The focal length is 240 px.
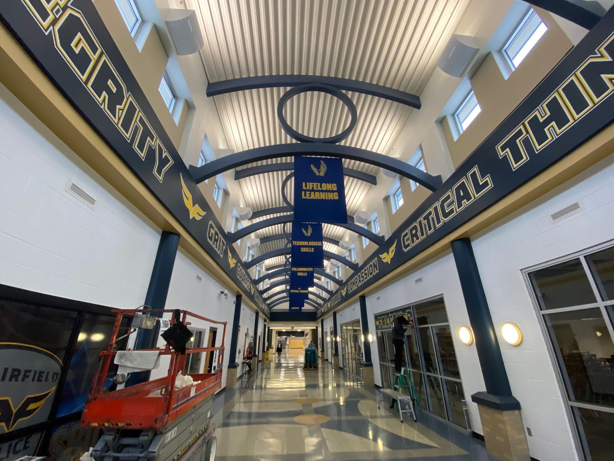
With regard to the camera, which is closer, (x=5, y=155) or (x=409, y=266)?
(x=5, y=155)

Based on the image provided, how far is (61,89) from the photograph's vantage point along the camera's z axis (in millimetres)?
2043

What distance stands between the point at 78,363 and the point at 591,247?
19.5 ft

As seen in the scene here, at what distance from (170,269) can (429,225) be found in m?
5.23

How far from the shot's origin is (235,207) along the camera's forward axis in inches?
349

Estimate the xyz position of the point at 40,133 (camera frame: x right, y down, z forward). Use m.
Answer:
(-2.39, -0.87, 2.20)

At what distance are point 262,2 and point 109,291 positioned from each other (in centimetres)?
549

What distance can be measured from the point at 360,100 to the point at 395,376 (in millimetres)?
7535

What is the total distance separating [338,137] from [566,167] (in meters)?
3.82

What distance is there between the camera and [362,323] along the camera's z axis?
10633 mm

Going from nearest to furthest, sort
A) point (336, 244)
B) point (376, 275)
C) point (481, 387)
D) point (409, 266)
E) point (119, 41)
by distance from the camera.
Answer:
point (119, 41) → point (481, 387) → point (409, 266) → point (376, 275) → point (336, 244)

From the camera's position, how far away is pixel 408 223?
20.8 ft

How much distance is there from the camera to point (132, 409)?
7.14 feet

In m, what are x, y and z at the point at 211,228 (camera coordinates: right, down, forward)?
(-2.39, -0.06, 6.12)

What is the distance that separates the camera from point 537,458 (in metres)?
3.40

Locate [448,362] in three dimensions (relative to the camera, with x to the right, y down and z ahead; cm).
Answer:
(309, 289, 536)

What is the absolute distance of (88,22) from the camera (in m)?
2.31

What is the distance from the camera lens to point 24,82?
1.86 meters

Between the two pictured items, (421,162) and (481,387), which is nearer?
(481,387)

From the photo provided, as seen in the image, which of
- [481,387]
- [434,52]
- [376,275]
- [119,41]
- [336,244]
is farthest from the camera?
[336,244]

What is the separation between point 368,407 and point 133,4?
31.5 feet

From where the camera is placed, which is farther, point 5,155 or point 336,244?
point 336,244

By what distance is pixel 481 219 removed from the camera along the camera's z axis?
4.01 meters
